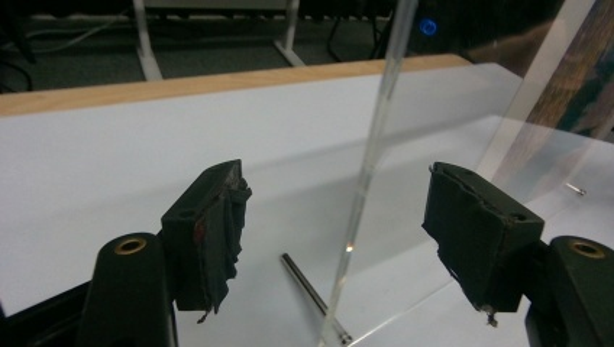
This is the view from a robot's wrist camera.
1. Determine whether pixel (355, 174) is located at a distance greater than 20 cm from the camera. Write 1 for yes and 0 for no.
1
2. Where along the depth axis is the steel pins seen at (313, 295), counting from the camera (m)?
0.201
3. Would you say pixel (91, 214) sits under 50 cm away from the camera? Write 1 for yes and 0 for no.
1
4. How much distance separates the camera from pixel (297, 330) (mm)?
186
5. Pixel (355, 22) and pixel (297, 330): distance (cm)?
274.7
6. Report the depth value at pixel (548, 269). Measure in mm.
63
